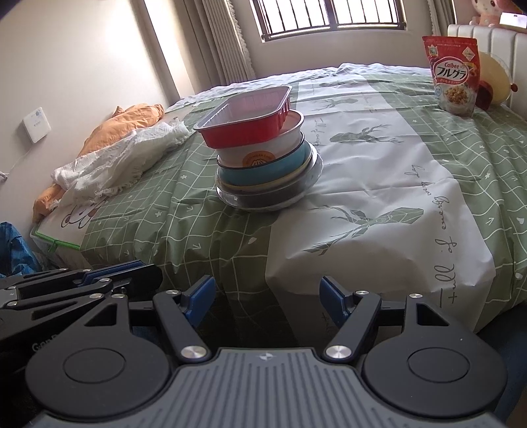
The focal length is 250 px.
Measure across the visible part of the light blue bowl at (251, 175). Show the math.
Physical span: about 13.6 cm
Edges: (220, 179), (309, 154)
Span in pixels = sqrt((309 - 220)^2 + (179 - 154)^2) = 92 px
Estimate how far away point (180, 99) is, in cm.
174.0
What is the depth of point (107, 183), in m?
0.616
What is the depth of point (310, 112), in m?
0.685
